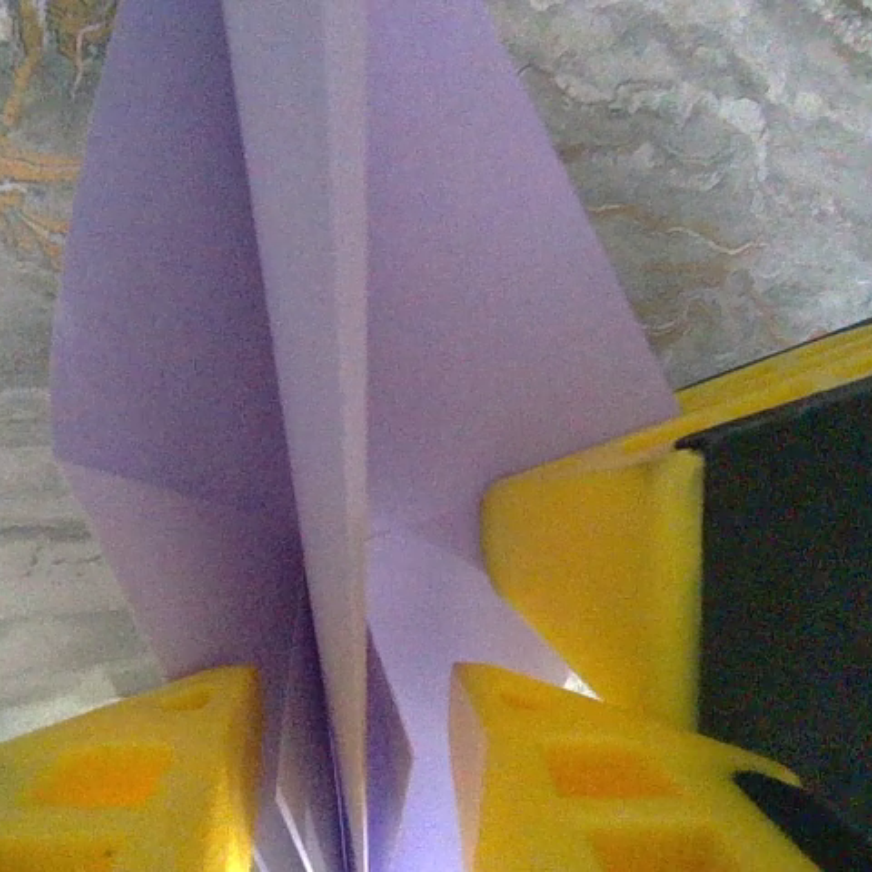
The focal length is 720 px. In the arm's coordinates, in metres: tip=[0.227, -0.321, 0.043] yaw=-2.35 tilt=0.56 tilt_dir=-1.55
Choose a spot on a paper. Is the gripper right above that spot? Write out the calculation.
Paper: at (389, 217)
Where the gripper would land: (301, 653)
Offset right in the image ≈ 0.016 m
Offset up in the image ≈ 0.069 m
Image right, in the arm's axes = (cos(yaw), sin(yaw)) = (cos(-2.35), sin(-2.35)) = (-0.703, -0.711)
Image up, in the arm's axes = (-sin(yaw), cos(yaw)) = (0.711, -0.703)
Move = offset right * image right + offset up * image up = 0.016 * (-0.703, -0.711) + 0.069 * (0.711, -0.703) = (0.038, -0.060) m
Target = tip + move = (0.227, -0.321) + (0.038, -0.060) = (0.265, -0.381) m
Length of the move = sqrt(0.038^2 + (-0.060)^2) = 0.071 m
Lined up (within 0.02 m)? 0.071 >= 0.02, so no
